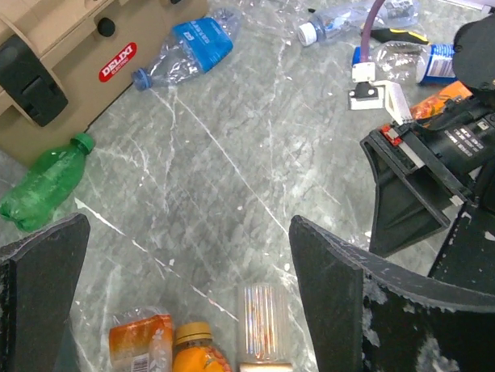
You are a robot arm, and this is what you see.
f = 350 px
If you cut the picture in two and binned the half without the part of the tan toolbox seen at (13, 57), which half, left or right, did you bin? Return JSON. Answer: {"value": "right"}
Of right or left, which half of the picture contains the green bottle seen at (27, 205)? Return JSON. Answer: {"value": "left"}
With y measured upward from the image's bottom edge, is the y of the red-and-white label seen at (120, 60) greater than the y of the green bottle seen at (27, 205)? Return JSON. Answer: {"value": "yes"}
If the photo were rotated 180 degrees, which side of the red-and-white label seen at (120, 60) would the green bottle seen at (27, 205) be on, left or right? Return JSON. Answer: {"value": "right"}
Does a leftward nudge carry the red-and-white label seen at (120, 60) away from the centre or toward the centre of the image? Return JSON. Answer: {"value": "away from the centre"}
